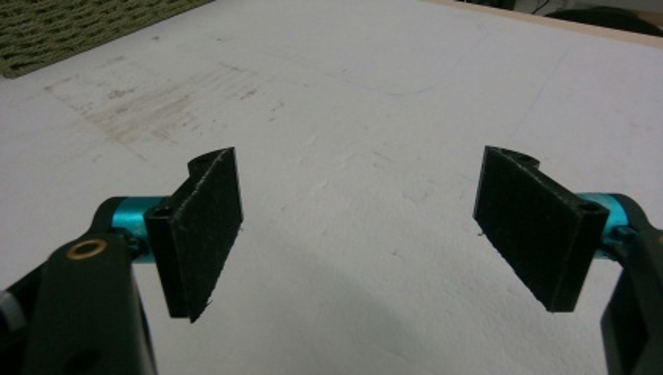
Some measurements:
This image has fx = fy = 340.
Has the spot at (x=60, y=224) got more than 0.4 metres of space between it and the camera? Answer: No.
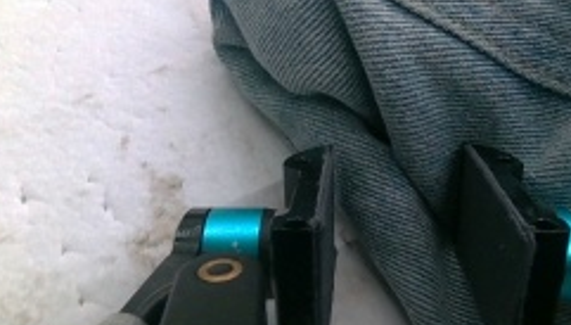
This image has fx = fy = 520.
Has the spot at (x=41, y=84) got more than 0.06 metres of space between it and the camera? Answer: Yes.
